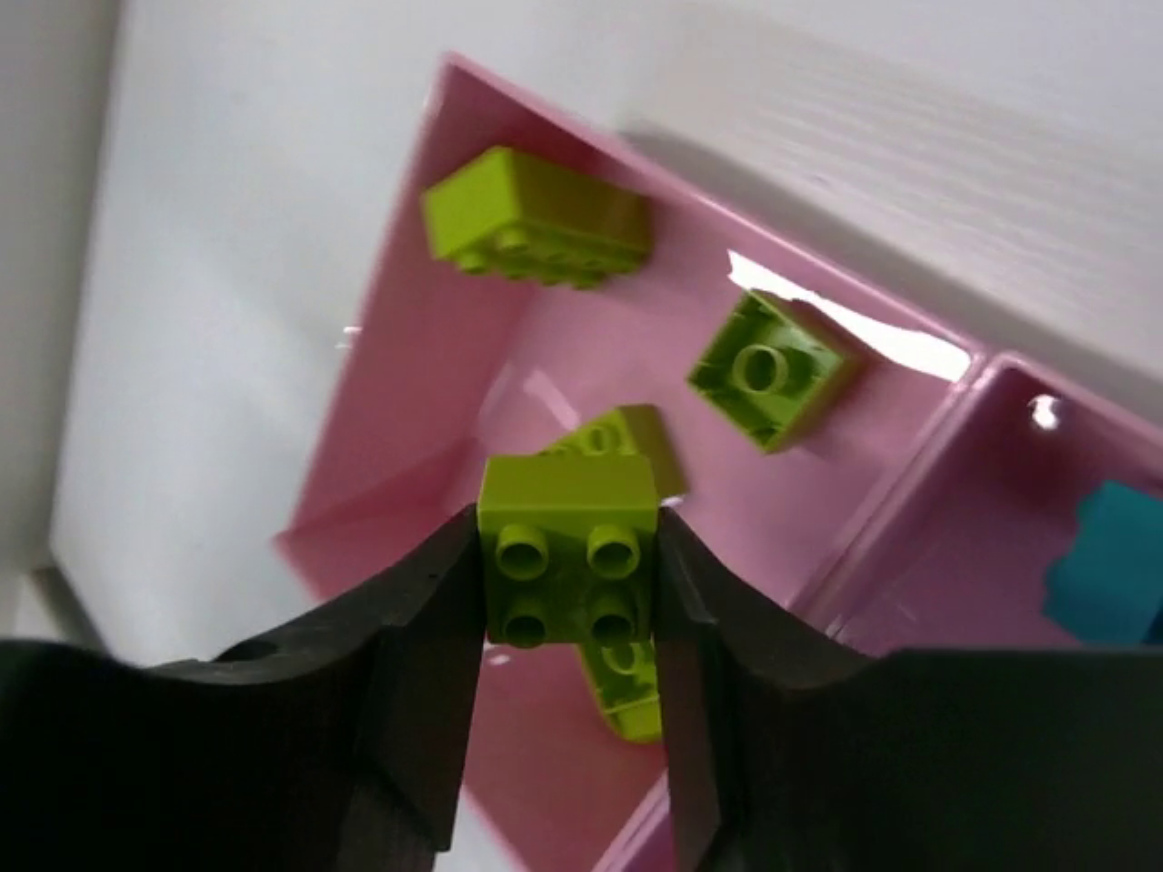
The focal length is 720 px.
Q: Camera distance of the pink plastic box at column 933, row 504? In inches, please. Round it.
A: 7
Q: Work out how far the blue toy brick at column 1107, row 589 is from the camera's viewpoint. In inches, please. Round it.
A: 5
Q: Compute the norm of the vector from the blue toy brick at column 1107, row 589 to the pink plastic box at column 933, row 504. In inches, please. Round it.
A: 2
